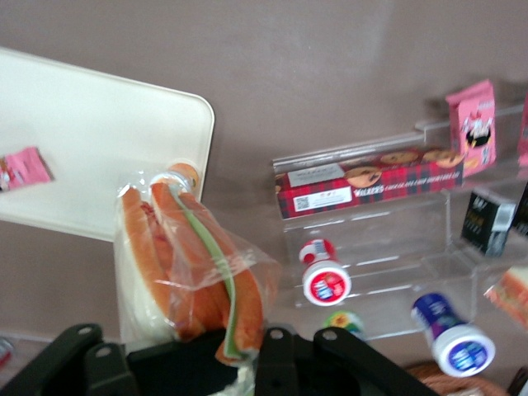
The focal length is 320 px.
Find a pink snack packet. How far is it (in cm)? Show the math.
Location: (472, 106)
Edge pixels: (468, 88), (478, 170)
Size in pixels = sqrt((478 - 468)^2 + (170 - 88)^2) = 83 px
Physical size: about 11.6 cm
Depth = focal length * physical size / size in pixels = 320 * 11.6 / 83 = 44.7 cm
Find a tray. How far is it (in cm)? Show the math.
Location: (100, 127)
Edge pixels: (78, 234), (109, 75)
Size in pixels = sqrt((109 - 78)^2 + (234 - 75)^2) = 162 px
Physical size: about 26.8 cm
Depth = focal length * physical size / size in pixels = 320 * 26.8 / 162 = 52.9 cm
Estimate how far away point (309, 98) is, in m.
0.479
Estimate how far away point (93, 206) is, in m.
0.527
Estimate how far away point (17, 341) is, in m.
0.601
